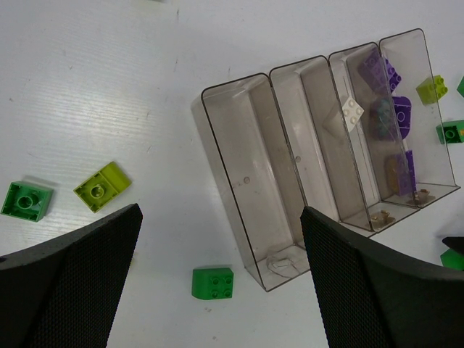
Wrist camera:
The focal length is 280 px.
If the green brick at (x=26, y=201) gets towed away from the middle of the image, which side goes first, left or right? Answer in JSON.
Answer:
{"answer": "left"}
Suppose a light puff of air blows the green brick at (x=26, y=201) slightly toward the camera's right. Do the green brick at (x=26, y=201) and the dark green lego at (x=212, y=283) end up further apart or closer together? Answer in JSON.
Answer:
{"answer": "closer together"}
